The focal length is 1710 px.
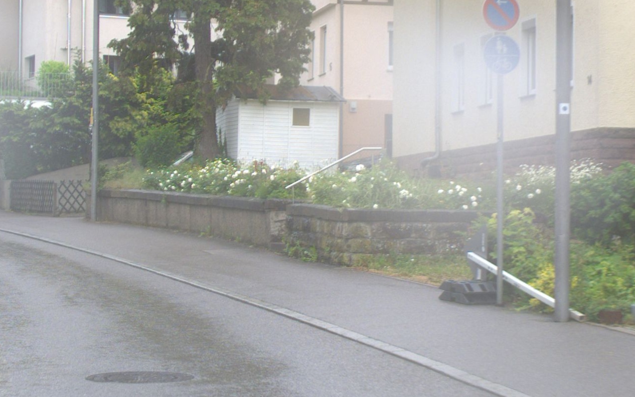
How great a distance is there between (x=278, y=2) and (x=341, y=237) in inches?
601

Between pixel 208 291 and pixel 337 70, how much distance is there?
29.4 metres

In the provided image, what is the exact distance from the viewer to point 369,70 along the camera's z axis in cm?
4884

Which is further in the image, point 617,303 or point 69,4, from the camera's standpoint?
point 69,4

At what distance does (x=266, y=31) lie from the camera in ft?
126

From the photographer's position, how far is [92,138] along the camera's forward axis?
50.5 m

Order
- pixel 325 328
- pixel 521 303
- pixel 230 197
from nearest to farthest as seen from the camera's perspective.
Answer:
pixel 325 328 < pixel 521 303 < pixel 230 197

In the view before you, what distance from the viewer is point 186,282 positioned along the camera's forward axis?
76.8 feet

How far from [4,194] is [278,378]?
41.3m

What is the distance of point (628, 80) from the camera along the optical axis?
97.6 ft

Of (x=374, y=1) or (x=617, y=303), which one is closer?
(x=617, y=303)

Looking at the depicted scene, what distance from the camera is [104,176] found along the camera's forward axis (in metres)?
41.9

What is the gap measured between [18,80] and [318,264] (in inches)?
1567

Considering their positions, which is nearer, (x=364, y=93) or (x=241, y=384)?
(x=241, y=384)

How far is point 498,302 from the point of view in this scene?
18028 millimetres

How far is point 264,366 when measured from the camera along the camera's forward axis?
1337cm

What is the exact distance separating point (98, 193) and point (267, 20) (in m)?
14.2

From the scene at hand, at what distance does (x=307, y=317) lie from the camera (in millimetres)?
17659

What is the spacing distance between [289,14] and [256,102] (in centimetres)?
216

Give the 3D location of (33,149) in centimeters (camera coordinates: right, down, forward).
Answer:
(-859, -145, 5144)

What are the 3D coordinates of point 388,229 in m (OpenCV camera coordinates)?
(0.99, 0.43, 24.18)

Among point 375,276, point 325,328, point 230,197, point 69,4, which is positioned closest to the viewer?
point 325,328

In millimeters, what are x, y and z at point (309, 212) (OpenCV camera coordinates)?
(-118, 221, 26578)
